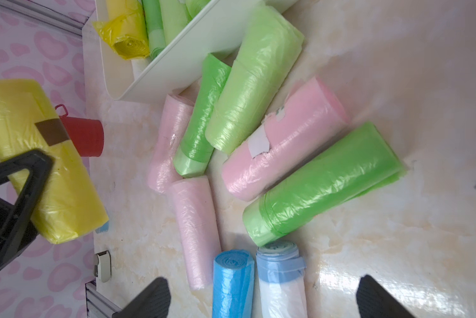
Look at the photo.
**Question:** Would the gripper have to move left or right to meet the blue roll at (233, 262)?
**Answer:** The blue roll at (233, 262)? left.

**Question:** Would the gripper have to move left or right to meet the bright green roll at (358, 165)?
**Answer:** The bright green roll at (358, 165)? right.

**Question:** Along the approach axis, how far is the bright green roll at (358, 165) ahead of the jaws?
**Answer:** 8.1 centimeters from the fingertips.

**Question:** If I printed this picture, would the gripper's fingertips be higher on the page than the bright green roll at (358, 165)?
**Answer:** No.

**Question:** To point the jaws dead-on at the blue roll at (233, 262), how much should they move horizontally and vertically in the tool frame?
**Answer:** It's 3.2 centimeters to the left and 12.4 centimeters down in the gripper's frame.

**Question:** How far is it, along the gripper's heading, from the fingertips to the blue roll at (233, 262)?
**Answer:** 12.0 centimeters or so.

